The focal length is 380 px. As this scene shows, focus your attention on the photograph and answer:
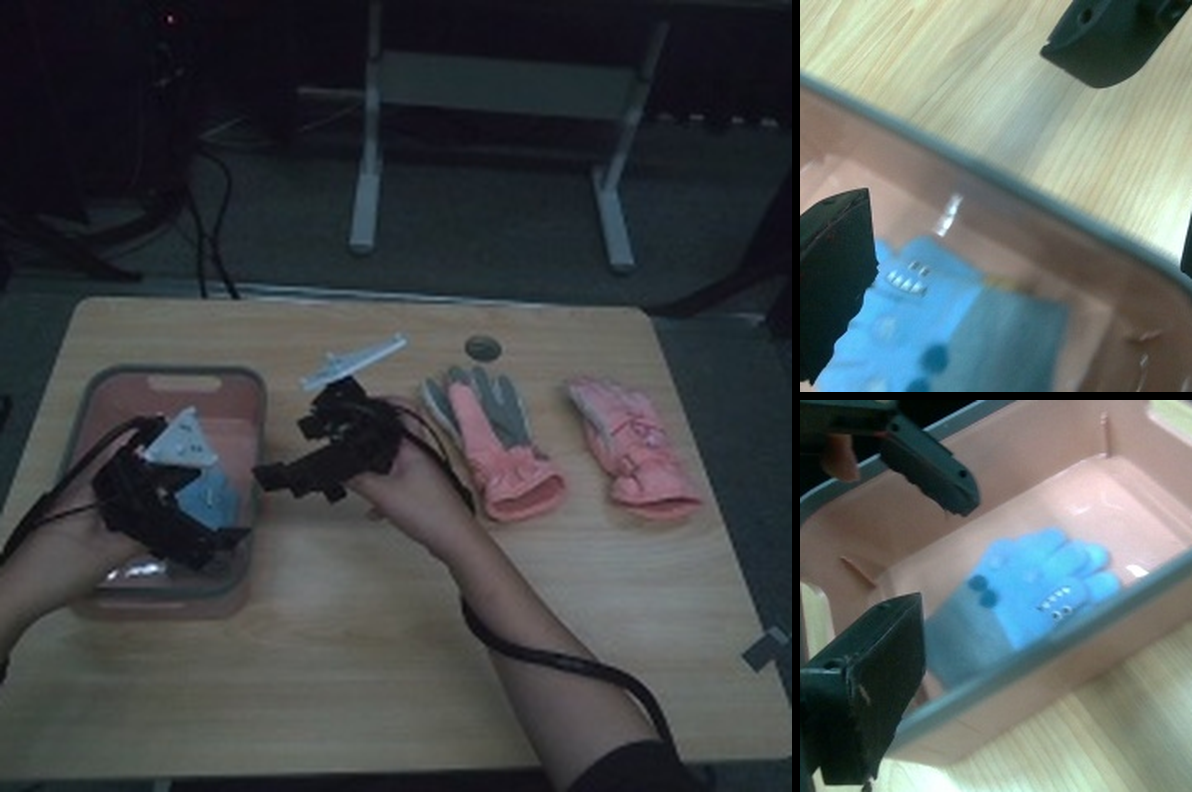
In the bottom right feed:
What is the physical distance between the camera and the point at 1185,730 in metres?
0.19

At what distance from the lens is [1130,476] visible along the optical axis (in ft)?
0.97

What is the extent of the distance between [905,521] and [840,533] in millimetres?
48

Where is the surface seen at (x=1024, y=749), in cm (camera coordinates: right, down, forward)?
(1.7, 8.9, 21.5)

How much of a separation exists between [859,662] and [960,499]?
9.0 cm

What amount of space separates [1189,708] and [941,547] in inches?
8.73

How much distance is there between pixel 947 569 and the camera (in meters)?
0.31

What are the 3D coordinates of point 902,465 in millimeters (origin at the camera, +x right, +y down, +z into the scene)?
(-35, -49, 145)

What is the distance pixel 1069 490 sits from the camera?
1.015 ft

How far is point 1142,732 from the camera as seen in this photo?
198mm

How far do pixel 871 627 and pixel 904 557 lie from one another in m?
0.25

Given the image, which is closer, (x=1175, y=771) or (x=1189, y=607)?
(x=1175, y=771)

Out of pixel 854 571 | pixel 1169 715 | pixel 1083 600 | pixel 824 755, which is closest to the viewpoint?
pixel 824 755

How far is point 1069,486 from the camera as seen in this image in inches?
12.25

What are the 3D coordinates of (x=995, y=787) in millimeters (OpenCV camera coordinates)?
(0, 108, 209)

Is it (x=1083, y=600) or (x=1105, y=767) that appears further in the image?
(x=1083, y=600)

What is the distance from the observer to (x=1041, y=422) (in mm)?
288

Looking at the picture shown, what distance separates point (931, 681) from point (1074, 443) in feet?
0.73

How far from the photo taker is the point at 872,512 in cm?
29.0

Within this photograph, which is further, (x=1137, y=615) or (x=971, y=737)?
(x=971, y=737)

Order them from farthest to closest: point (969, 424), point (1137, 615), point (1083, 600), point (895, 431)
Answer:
point (969, 424) > point (1083, 600) > point (1137, 615) > point (895, 431)

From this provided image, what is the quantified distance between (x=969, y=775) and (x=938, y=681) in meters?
0.06

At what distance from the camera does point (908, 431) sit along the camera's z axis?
0.431 ft
